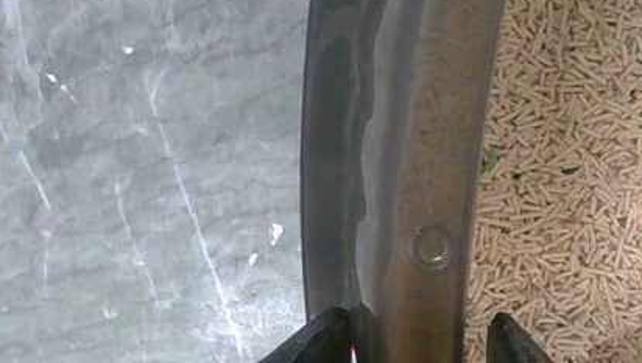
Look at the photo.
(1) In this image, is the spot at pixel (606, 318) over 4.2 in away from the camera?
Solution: Yes.
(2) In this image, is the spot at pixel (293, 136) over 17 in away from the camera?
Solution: No.
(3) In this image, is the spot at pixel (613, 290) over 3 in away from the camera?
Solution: Yes.
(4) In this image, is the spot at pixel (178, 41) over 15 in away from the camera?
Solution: No.
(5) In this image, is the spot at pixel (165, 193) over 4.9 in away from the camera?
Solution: Yes.
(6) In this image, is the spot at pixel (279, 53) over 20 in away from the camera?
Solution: No.
